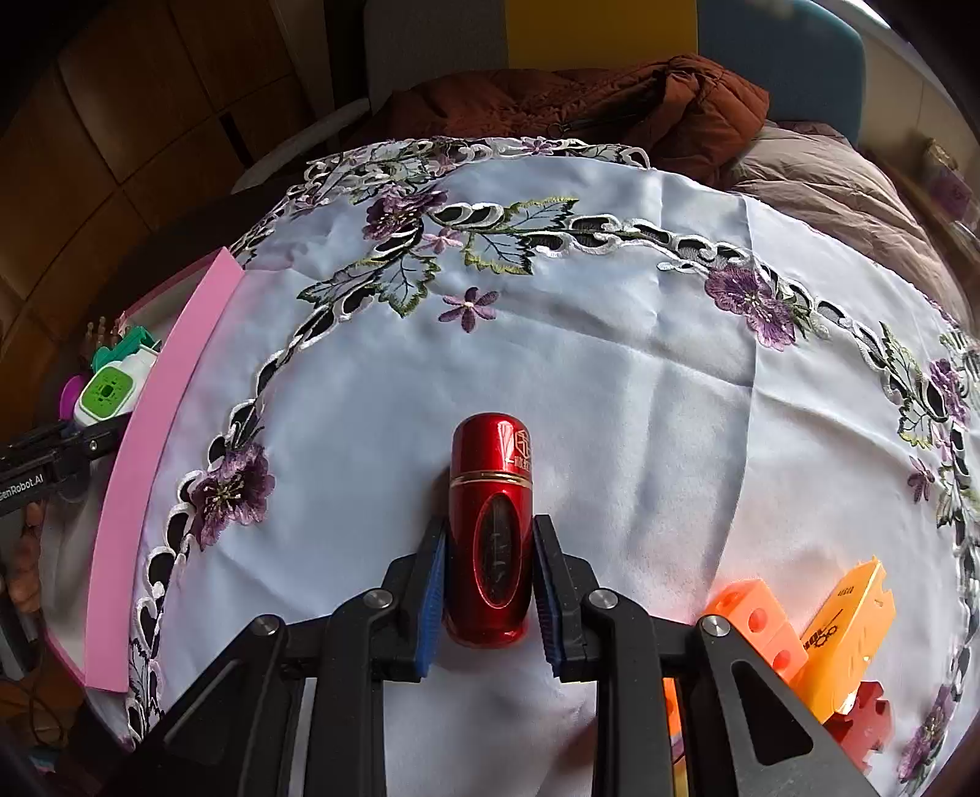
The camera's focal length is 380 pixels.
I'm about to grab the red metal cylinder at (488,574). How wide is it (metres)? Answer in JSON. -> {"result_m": 0.023}
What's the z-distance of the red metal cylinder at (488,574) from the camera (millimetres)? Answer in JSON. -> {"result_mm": 98}
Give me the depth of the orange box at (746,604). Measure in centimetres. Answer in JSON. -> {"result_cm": 8.3}
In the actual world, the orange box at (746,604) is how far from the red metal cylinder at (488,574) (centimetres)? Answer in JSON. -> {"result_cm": 7.9}
